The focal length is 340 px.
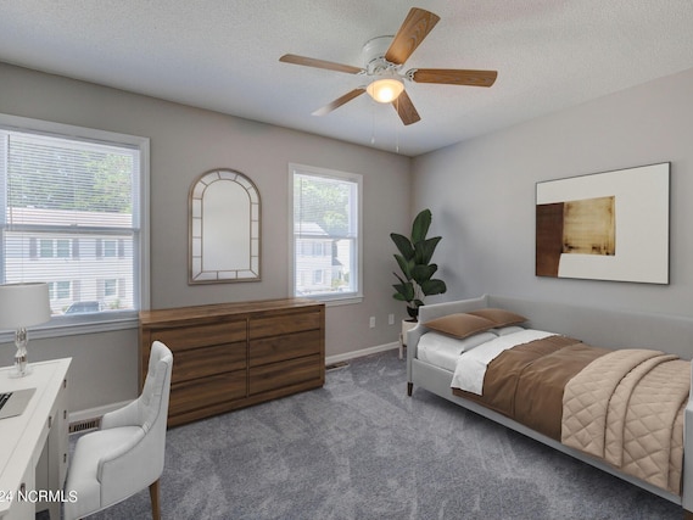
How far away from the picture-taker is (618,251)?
9.11ft

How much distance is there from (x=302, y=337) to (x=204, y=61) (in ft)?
7.72

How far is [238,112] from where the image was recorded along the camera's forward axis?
3.30m

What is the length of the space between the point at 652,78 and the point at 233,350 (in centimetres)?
395

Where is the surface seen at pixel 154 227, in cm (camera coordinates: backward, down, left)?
(-302, -29, 167)

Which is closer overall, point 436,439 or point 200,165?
point 436,439

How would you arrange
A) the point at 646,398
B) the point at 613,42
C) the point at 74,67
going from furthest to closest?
the point at 74,67 → the point at 613,42 → the point at 646,398

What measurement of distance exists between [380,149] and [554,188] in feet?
6.97

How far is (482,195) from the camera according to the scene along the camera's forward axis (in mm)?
3878

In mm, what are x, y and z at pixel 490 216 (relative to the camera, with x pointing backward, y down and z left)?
(-3809, -498, -1641)

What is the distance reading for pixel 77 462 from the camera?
152 cm

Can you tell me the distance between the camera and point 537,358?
245cm

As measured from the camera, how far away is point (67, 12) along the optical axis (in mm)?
1947

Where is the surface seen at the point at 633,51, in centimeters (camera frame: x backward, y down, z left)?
(-219, -138, -191)

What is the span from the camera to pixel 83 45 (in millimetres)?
2257

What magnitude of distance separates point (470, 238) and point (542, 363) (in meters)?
1.96

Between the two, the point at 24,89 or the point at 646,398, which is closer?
the point at 646,398

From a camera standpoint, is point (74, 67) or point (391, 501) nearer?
point (391, 501)

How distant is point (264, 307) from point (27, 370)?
1.60 meters

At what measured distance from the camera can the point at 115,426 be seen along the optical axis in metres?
1.84

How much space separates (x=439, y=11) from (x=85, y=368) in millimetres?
3519

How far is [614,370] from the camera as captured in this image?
6.46 ft

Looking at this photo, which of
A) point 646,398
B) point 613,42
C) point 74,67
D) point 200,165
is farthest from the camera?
point 200,165
